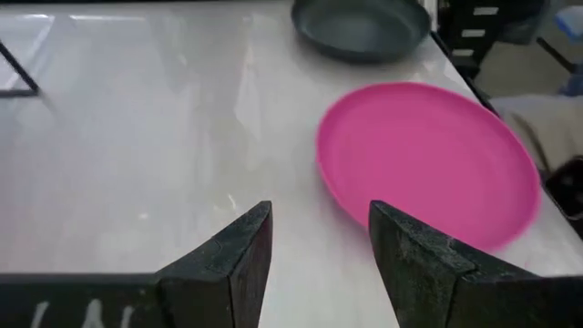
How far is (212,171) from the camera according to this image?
0.28m

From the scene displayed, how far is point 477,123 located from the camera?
0.30 m

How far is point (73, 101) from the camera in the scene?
12.81 inches

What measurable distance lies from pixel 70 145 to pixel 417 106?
0.36 m

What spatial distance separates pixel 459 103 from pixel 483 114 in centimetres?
2.5

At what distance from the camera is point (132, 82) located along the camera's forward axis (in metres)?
0.35

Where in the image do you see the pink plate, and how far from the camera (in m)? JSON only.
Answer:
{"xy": [428, 164], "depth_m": 0.285}

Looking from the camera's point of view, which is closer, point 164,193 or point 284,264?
point 284,264

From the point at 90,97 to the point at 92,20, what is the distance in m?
0.17

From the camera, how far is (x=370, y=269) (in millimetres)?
232

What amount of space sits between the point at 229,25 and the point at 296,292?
1.224 feet

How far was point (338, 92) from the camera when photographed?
0.35m

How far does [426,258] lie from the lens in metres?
0.07

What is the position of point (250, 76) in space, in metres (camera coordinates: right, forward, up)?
(-0.054, 0.360, 0.110)

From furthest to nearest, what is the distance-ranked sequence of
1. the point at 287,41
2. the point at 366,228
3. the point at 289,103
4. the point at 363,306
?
the point at 287,41
the point at 289,103
the point at 366,228
the point at 363,306

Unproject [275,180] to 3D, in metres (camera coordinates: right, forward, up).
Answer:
(-0.017, 0.276, -0.013)

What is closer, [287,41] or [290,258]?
[290,258]

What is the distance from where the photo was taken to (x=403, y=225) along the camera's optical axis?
0.08m
